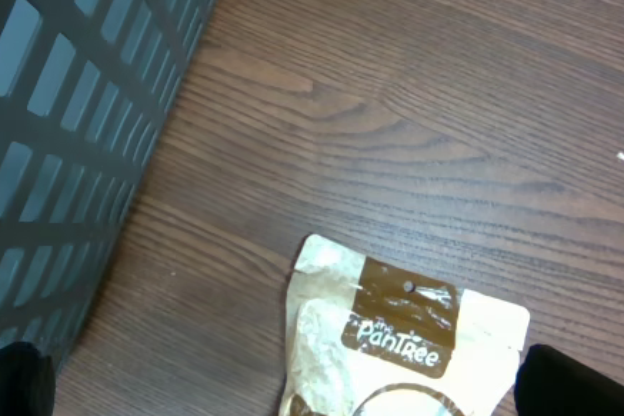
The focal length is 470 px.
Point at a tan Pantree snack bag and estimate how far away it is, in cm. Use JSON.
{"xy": [404, 343], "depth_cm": 29.9}
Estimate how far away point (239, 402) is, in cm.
31.9
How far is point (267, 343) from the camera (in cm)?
32.1
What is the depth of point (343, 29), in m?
0.334
